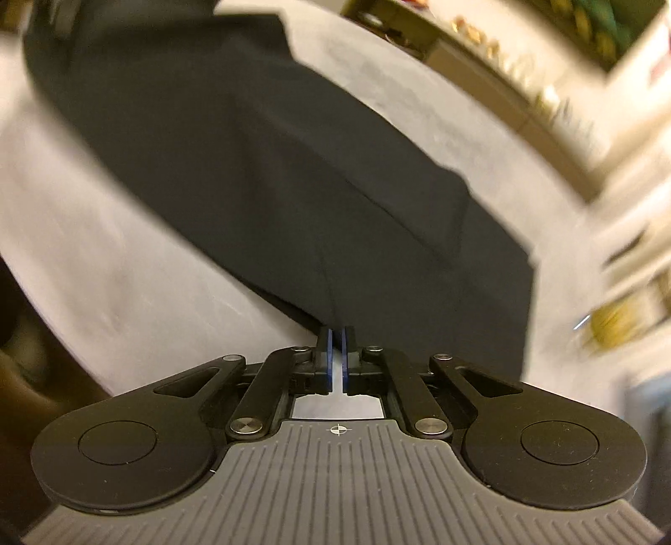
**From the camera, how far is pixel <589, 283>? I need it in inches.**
Roughly 14.6 in from the viewpoint.

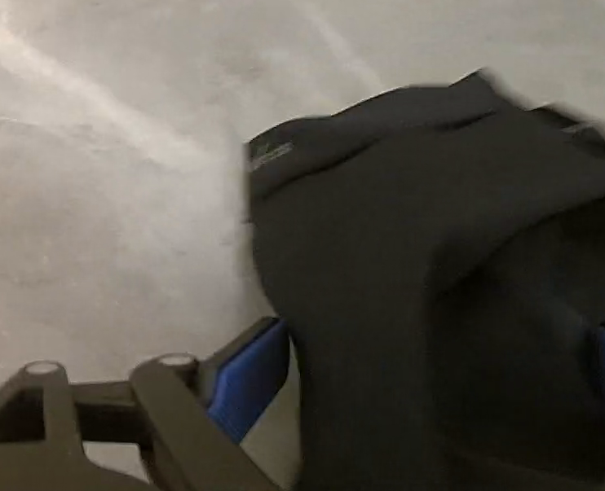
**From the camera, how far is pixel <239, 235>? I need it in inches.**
Roughly 8.8 in from the viewpoint.

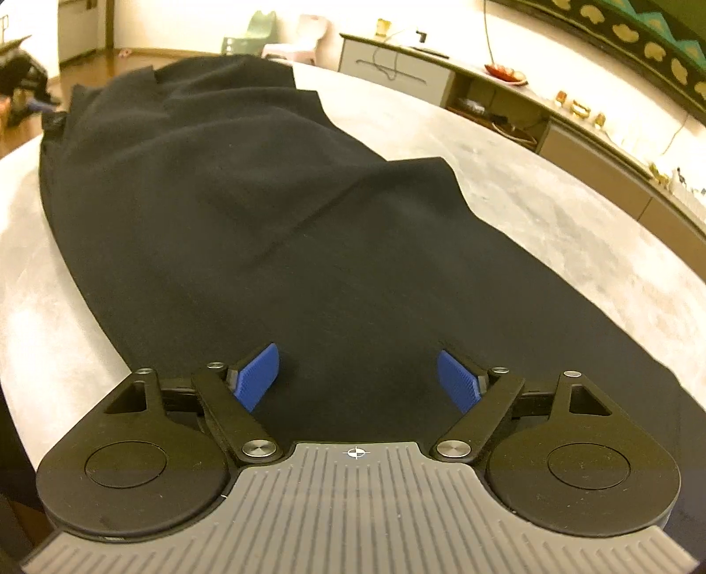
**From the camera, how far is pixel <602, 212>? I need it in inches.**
Roughly 14.7 in from the viewpoint.

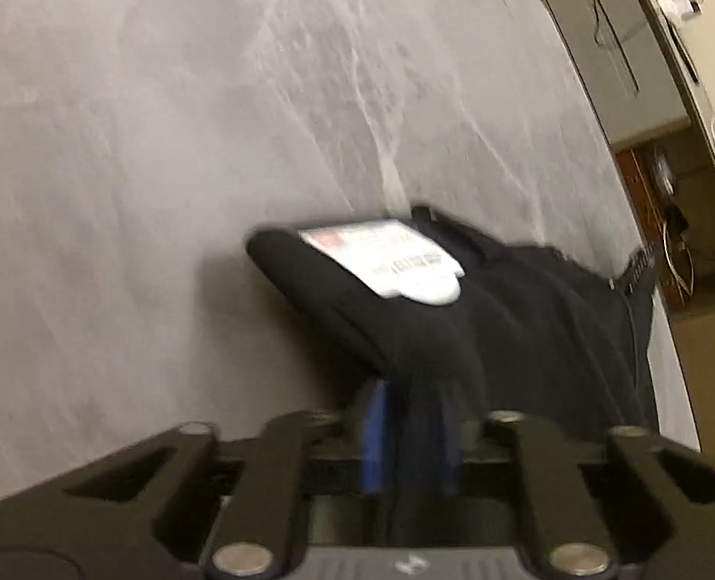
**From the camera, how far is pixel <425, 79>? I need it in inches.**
Roughly 12.2 in from the viewpoint.

